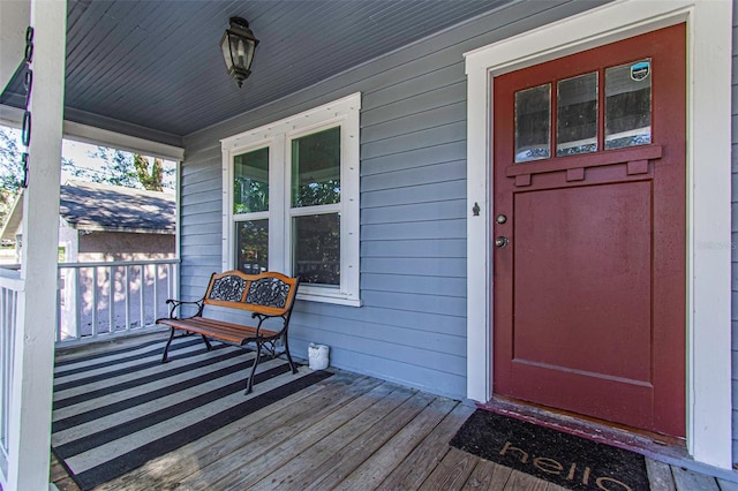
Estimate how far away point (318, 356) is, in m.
2.816
